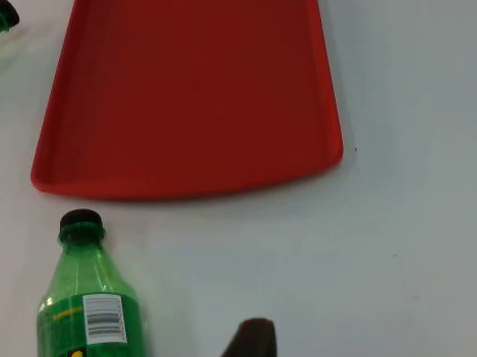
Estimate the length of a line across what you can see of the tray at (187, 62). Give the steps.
Real span ≈ 26.0 cm
Opposite edges: (53, 83), (325, 48)
Span in the image = sqrt((325 - 53)^2 + (83 - 48)^2) = 274 px
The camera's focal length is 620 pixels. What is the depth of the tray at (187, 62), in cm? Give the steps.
Distance = focal length * real span / span in the image = 620 * 26.0 / 274 = 58.8 cm
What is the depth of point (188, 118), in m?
0.56
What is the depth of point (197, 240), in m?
0.48
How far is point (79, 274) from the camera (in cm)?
40.9
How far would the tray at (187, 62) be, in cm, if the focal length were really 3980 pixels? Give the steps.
Distance = focal length * real span / span in the image = 3980 * 26.0 / 274 = 377.7 cm
